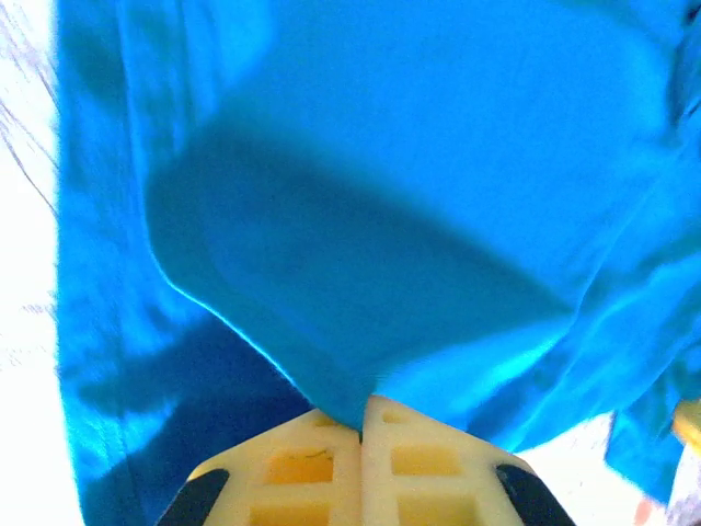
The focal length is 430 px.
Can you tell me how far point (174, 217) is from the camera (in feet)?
0.52

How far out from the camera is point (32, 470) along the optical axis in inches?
5.80

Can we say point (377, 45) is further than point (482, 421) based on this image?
No

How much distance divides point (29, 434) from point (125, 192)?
9.0 centimetres

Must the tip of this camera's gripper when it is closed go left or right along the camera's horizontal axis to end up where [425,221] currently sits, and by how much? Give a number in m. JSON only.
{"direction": "right", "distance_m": 0.035}

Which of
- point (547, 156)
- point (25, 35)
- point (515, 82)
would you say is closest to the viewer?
point (25, 35)

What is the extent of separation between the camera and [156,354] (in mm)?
162

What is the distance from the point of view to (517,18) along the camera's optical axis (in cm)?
22.4

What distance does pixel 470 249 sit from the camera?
0.24 meters

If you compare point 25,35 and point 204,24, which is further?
point 204,24

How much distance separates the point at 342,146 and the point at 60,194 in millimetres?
108

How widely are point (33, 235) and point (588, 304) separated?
12.22 inches

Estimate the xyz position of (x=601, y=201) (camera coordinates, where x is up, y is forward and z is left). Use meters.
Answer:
(0.043, 0.290, -0.169)

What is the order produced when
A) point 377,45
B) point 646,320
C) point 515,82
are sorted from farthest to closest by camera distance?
1. point 646,320
2. point 515,82
3. point 377,45

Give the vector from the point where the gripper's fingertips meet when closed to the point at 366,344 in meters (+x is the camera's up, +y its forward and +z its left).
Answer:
(-0.004, 0.108, -0.004)

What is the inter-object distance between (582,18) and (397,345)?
0.713 ft

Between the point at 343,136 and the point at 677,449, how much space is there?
482 mm

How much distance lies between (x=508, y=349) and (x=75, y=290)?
8.47 inches

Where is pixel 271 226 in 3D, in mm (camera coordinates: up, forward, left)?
(16, 179, 35)

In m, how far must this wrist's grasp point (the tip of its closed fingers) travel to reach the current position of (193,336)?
0.10

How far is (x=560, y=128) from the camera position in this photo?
10.21 inches

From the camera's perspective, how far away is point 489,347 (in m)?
0.24

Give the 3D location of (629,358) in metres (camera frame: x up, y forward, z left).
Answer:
(-0.076, 0.337, -0.220)

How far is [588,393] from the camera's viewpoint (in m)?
0.31

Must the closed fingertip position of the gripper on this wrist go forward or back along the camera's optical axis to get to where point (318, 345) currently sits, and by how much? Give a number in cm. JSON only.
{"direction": "forward", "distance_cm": 9.6}

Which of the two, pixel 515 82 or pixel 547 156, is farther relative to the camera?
pixel 547 156

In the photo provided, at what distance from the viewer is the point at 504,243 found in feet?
0.83
